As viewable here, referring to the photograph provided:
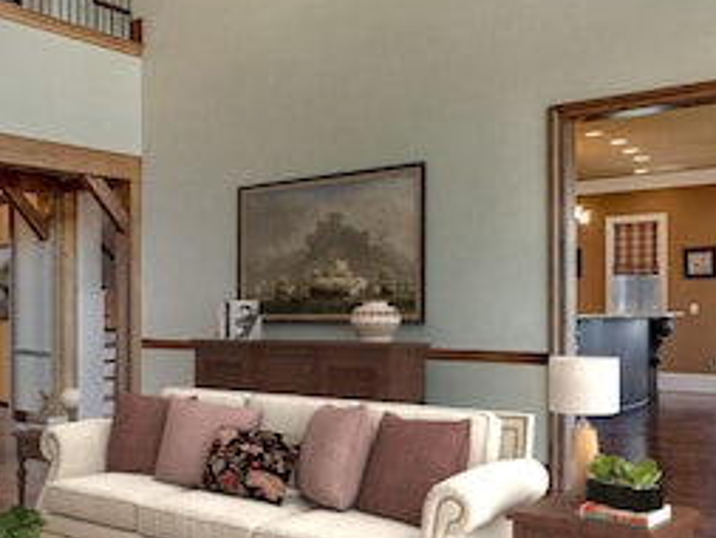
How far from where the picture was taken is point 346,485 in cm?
360

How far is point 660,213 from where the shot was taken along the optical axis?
42.8 feet

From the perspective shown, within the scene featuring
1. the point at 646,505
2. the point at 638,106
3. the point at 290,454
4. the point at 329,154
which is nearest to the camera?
the point at 646,505

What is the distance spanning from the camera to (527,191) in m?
5.88

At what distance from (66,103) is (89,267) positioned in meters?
2.11

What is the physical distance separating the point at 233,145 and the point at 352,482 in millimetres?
4197

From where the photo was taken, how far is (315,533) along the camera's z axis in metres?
3.26

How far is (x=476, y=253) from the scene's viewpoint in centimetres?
606

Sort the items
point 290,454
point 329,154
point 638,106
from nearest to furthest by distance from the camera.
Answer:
point 290,454
point 638,106
point 329,154

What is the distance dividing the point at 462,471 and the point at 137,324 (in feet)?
16.5

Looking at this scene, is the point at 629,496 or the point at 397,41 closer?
the point at 629,496

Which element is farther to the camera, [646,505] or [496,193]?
[496,193]

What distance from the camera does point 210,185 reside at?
24.3 ft

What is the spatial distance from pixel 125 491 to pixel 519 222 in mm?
3091

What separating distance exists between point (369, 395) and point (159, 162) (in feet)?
10.00

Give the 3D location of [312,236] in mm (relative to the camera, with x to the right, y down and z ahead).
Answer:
(-354, -235, 6786)

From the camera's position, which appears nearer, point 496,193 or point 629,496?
point 629,496

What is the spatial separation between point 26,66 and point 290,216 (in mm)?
2324

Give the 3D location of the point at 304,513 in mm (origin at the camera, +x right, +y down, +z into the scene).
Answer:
(-217, 951, 3551)

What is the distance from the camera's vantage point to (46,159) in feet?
22.7

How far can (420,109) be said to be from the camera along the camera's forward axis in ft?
20.9

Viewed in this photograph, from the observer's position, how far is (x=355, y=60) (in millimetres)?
6660

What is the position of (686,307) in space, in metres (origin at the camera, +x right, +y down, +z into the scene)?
(4.20, 0.52, 12.77)
